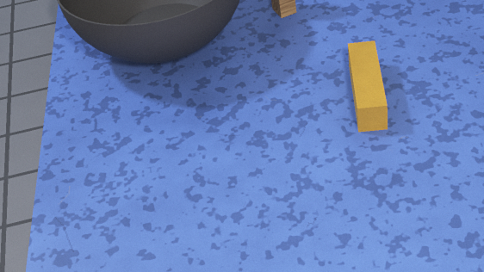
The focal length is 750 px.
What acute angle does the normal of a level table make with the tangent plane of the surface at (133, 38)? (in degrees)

8

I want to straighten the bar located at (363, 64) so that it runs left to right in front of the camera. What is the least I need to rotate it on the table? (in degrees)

89

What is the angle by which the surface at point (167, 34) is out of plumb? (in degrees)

9

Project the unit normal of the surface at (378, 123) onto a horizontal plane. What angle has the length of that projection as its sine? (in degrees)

90

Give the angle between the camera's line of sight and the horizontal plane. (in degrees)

41

